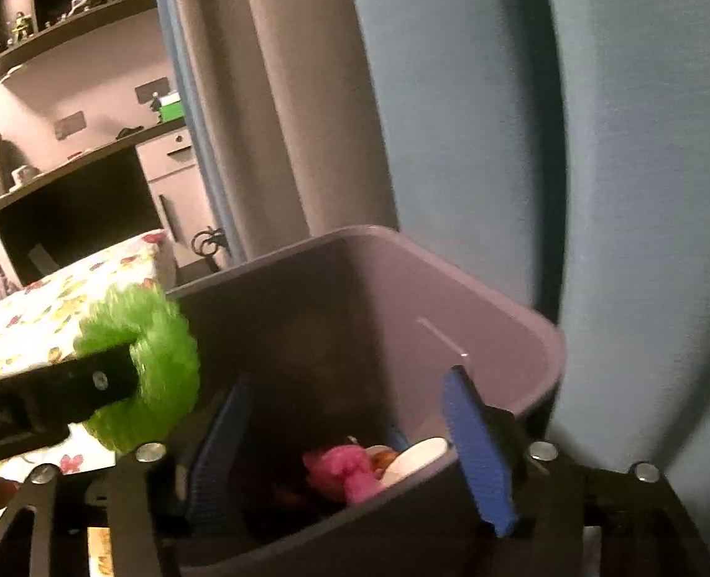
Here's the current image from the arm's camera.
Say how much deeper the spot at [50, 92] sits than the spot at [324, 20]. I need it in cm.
99.2 cm
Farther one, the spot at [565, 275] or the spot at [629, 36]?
the spot at [565, 275]
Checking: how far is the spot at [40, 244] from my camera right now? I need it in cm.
127.6 cm
